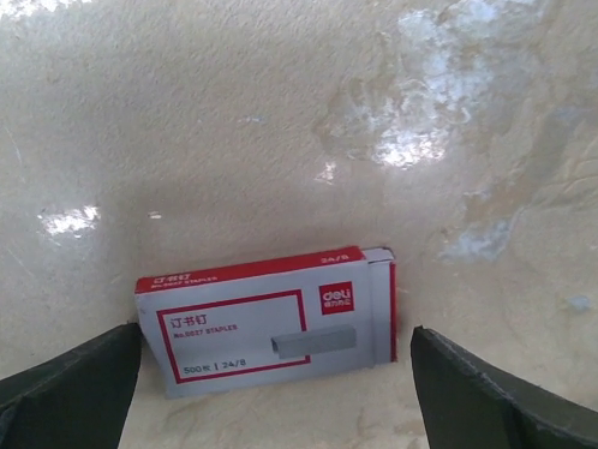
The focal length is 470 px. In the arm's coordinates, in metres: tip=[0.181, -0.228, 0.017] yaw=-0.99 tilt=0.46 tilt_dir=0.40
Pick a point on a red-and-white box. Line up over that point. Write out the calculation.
Red-and-white box: pixel (297, 317)
Where the gripper would land: (274, 338)
Error right in the image ≈ 0.006 m
Error up in the image ≈ 0.009 m
Image right, in the arm's axes = (cos(yaw), sin(yaw)) = (cos(-0.99), sin(-0.99)) = (0.549, -0.836)
Image up, in the arm's axes = (-sin(yaw), cos(yaw)) = (0.836, 0.549)
Move = error right × image right + error up × image up = 0.006 × (0.549, -0.836) + 0.009 × (0.836, 0.549) = (0.011, 0.000) m
New position = tip + move = (0.181, -0.228) + (0.011, 0.000) = (0.192, -0.228) m
Length of the move = √(0.011² + 0.000²) = 0.011 m
Already lined up (within 0.02 m)? 0.011 < 0.02, so yes
